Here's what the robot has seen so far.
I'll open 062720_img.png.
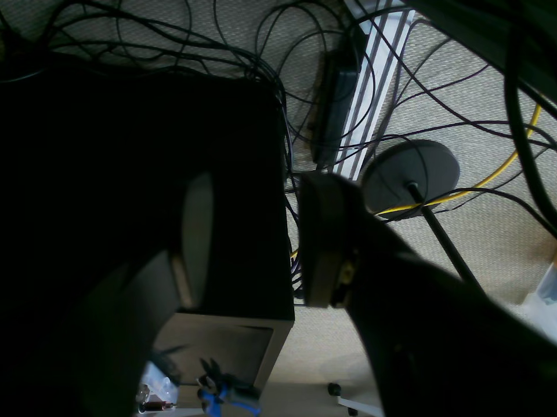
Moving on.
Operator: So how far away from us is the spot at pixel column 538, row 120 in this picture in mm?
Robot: 707mm
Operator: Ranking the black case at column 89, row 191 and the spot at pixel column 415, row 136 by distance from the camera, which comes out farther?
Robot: the spot at pixel column 415, row 136
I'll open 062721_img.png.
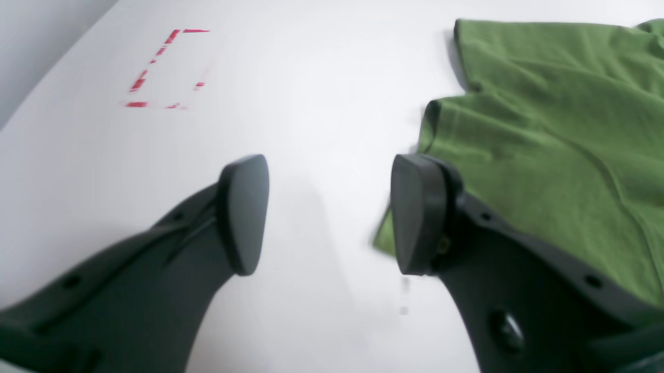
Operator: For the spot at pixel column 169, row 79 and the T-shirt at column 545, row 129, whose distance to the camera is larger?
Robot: the spot at pixel column 169, row 79
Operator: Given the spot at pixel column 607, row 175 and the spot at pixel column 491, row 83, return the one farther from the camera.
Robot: the spot at pixel column 491, row 83
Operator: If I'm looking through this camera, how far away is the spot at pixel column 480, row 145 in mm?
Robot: 224mm
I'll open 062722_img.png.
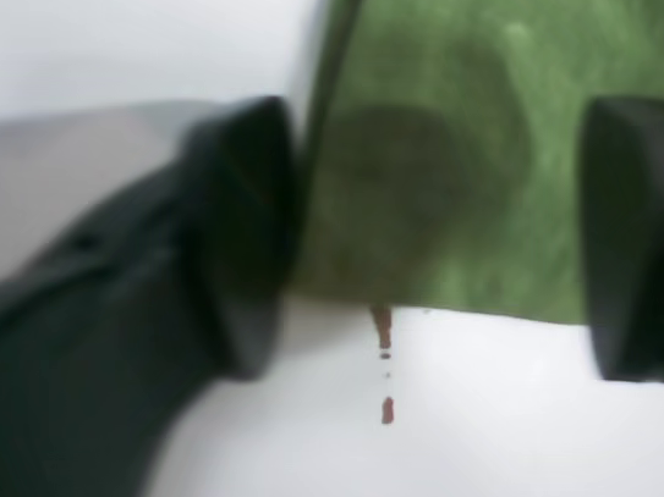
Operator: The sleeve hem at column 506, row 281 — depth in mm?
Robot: 130mm
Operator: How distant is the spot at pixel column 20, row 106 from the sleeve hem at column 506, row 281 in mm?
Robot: 90mm
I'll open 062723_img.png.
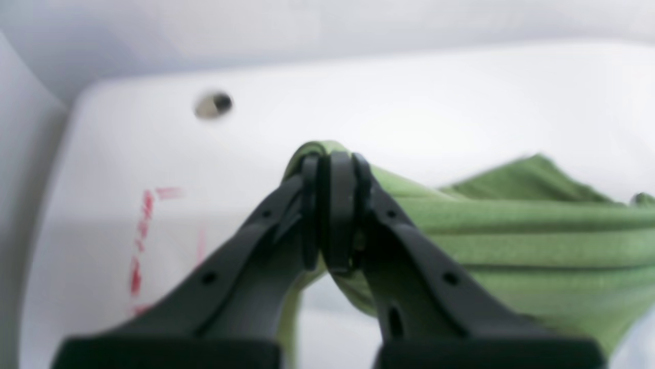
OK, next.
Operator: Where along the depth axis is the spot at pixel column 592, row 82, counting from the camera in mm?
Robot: 446mm
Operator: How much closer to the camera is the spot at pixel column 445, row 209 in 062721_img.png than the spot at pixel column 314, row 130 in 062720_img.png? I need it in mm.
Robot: 554mm
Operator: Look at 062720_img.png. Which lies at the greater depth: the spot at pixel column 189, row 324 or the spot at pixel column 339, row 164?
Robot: the spot at pixel column 339, row 164
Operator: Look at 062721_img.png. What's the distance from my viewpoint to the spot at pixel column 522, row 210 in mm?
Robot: 190mm
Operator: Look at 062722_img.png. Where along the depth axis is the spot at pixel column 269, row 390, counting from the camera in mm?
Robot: 129mm
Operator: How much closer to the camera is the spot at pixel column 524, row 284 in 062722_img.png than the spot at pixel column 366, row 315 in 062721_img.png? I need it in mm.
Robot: 39mm
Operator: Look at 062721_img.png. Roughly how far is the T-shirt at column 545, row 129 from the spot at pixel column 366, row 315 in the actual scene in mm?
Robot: 203mm
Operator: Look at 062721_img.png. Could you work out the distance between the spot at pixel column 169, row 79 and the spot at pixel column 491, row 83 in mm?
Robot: 349mm
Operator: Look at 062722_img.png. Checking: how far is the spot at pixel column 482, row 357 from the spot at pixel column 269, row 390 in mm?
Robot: 42mm
